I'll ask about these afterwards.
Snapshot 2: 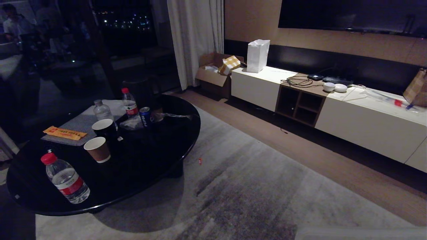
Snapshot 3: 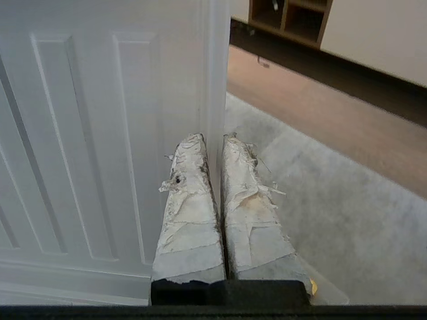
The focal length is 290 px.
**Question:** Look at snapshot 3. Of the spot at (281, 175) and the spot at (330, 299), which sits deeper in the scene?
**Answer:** The spot at (281, 175)

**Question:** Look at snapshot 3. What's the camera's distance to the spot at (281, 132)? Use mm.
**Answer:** 1058 mm

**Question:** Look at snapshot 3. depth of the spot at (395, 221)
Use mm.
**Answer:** 830 mm

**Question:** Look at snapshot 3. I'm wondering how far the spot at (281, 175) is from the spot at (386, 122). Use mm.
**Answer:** 477 mm

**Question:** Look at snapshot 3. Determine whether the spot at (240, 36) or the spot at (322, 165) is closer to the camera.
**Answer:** The spot at (322, 165)

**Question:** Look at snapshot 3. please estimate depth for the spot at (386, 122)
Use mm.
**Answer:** 1089 mm

